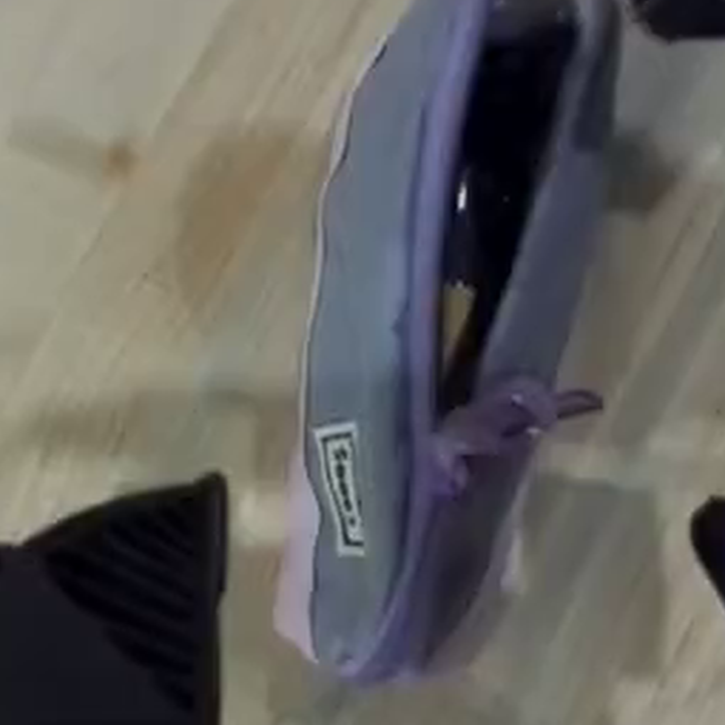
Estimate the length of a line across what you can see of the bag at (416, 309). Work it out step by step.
Real size ≈ 7.5 cm
Endpoints: (315, 300), (572, 324)
Size in the image = sqrt((572 - 315)^2 + (324 - 300)^2) = 258 px
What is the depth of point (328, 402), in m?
0.31
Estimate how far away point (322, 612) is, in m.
0.32
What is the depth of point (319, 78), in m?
0.37
